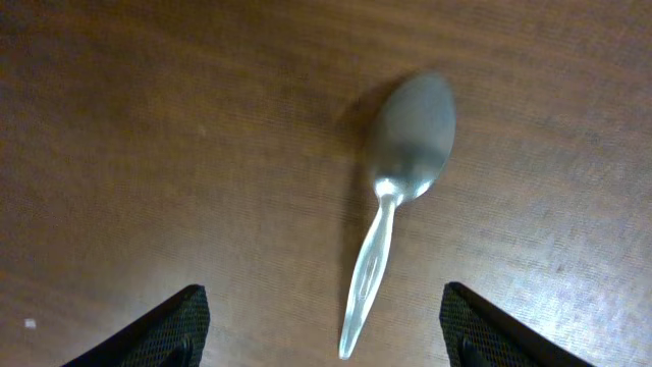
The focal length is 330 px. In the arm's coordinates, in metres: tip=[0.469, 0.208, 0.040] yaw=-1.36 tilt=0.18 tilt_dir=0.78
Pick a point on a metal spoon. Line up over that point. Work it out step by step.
Metal spoon: at (413, 137)
Going straight down, the gripper lands at: (335, 231)
Offset right in the picture ~ 0.027 m
Offset up in the picture ~ 0.042 m
Picture right, in the arm's axes = (cos(yaw), sin(yaw)) = (cos(-1.36), sin(-1.36)) = (0.209, -0.978)
Picture up, in the arm's axes = (-sin(yaw), cos(yaw)) = (0.978, 0.209)
Move = offset right * picture right + offset up * picture up = 0.027 * (0.209, -0.978) + 0.042 * (0.978, 0.209) = (0.047, -0.018) m
Goal = tip + move = (0.469, 0.208) + (0.047, -0.018) = (0.516, 0.190) m
Length of the move = sqrt(0.047**2 + (-0.018)**2) = 0.050 m
Lined up to begin with (within 0.02 m)? 0.050 >= 0.02, so no
